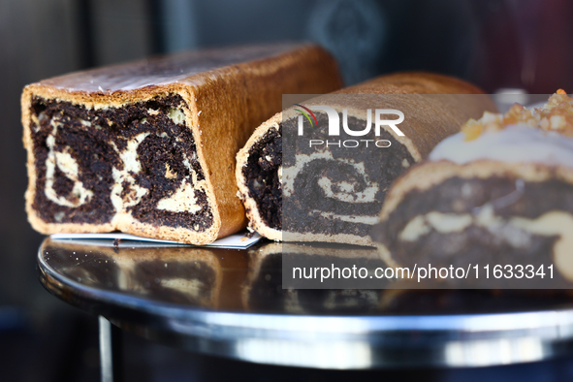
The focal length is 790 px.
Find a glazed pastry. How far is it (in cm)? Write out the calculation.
Location: (158, 138)
Edges: (27, 190), (335, 68)
Span in the image = sqrt((335 - 27)^2 + (190 - 68)^2) = 331 px
True span ≈ 19.7 cm
Depth = focal length * true span / span in the image = 790 * 19.7 / 331 = 47.0 cm
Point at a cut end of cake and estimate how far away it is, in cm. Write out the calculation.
Location: (117, 168)
Edges: (26, 144), (208, 193)
Span in the image = sqrt((208 - 26)^2 + (193 - 144)^2) = 188 px
True span ≈ 11.2 cm
Depth = focal length * true span / span in the image = 790 * 11.2 / 188 = 47.1 cm
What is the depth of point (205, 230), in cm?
45.4
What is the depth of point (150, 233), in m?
0.465
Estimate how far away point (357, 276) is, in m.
0.387
